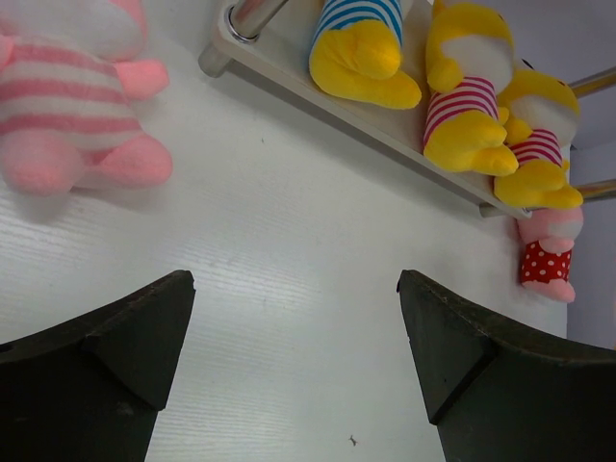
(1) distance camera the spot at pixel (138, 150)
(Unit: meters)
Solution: 0.242
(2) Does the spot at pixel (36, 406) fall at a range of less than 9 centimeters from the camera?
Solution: yes
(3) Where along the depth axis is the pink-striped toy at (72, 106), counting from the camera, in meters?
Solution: 0.216
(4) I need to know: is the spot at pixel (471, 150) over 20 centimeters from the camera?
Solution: yes
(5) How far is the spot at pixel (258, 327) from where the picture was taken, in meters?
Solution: 0.343
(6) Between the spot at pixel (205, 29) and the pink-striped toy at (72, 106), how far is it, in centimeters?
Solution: 17.5
